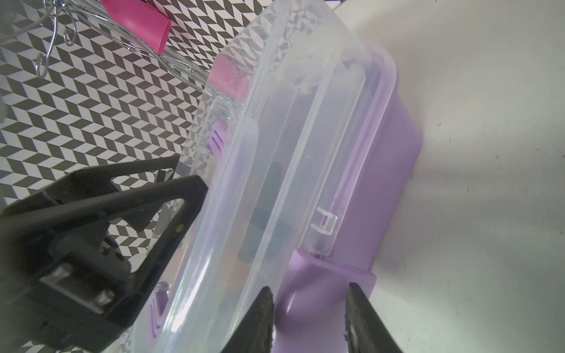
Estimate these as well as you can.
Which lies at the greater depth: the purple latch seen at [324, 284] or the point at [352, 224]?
Comparing the point at [352, 224] and the purple latch seen at [324, 284], the more distant object is the point at [352, 224].
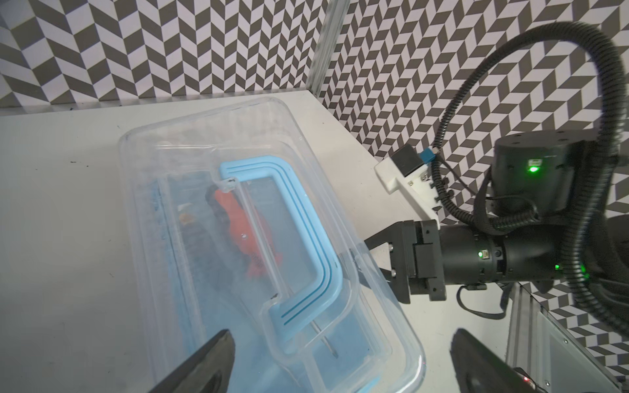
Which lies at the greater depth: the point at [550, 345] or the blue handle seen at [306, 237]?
Comparing the blue handle seen at [306, 237] and the point at [550, 345], the more distant object is the point at [550, 345].
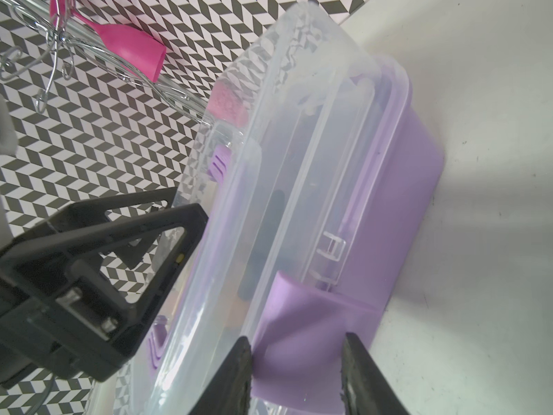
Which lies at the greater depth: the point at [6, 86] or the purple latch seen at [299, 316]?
Comparing the purple latch seen at [299, 316] and the point at [6, 86], the more distant object is the point at [6, 86].
